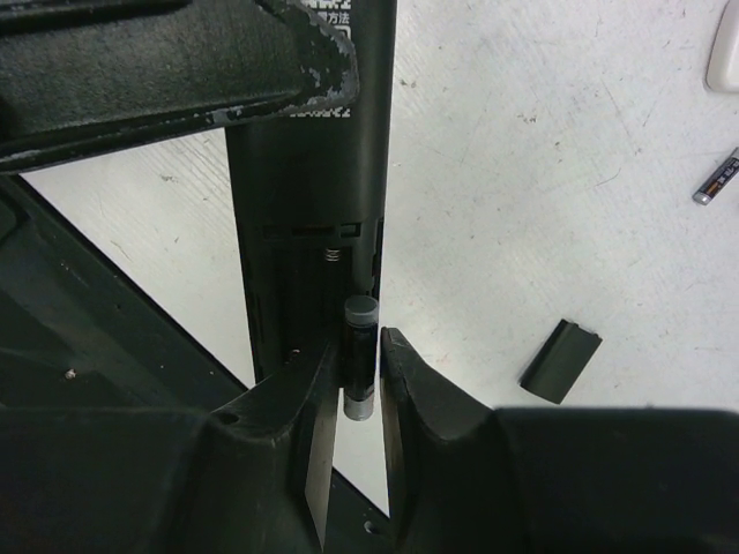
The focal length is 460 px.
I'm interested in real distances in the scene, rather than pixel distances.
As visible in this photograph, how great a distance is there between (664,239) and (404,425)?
33.3cm

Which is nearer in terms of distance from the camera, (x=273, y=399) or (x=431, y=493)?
(x=431, y=493)

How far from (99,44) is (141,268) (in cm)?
23.7

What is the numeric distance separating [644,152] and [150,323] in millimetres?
353

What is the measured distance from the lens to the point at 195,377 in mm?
329

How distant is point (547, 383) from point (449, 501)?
1.086 feet

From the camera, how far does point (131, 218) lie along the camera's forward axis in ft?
0.932

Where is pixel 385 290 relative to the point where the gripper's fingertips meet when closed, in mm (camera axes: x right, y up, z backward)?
(15, 9, -168)

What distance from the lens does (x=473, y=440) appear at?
0.039 metres

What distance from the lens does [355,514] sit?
0.392 m

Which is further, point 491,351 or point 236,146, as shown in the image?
point 491,351

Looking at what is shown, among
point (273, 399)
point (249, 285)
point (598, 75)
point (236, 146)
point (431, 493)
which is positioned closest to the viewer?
point (431, 493)

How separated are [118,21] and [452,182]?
0.234m

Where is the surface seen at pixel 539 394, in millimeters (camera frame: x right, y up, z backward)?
(134, -92, -351)

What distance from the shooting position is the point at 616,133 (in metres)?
0.292

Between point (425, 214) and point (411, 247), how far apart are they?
0.024 metres

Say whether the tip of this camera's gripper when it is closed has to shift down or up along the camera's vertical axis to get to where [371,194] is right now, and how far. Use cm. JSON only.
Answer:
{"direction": "up", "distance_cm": 3.9}

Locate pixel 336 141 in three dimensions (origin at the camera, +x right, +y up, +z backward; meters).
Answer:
(-0.007, 0.031, -0.106)

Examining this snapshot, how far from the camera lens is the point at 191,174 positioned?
27.8 centimetres

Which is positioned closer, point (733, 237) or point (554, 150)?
point (554, 150)

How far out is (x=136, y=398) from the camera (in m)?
0.330

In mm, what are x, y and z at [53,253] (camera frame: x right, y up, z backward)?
(-200, 14, -287)

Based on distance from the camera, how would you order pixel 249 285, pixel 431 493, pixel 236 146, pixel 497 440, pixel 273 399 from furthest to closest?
1. pixel 249 285
2. pixel 236 146
3. pixel 273 399
4. pixel 431 493
5. pixel 497 440

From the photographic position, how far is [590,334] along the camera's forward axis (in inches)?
13.43

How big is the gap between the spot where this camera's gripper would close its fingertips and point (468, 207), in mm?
179

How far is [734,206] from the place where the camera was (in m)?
0.319

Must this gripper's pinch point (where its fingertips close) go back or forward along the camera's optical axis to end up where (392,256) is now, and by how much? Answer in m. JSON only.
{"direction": "forward", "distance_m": 0.160}
